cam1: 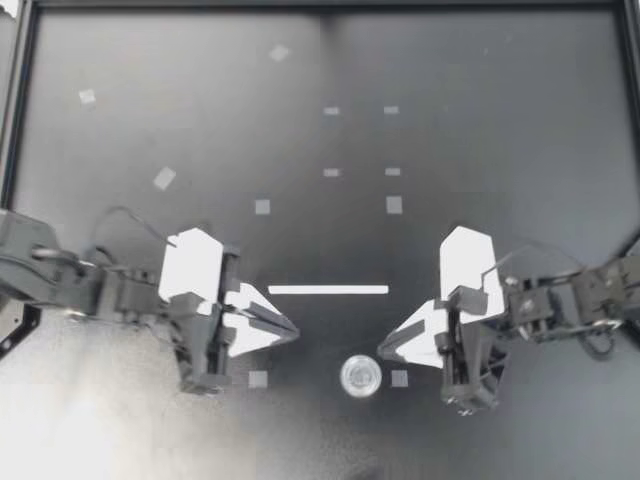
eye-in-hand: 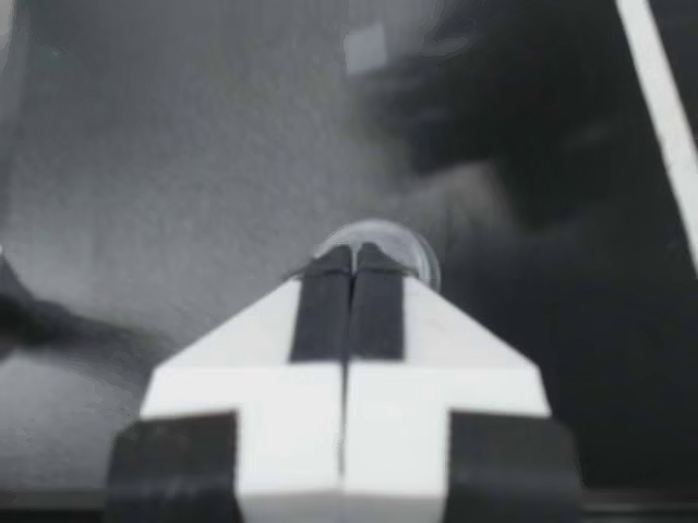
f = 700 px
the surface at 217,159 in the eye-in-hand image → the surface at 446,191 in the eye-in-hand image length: 10.7 cm.
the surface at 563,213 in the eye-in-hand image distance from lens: 23.8 cm.
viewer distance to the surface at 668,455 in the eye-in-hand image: 20.2 cm.
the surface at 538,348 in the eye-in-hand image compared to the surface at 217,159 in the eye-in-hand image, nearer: The surface at 538,348 in the eye-in-hand image.
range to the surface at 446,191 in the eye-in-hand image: 25.7 cm.
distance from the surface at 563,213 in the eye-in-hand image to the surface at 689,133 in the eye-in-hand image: 4.8 cm.
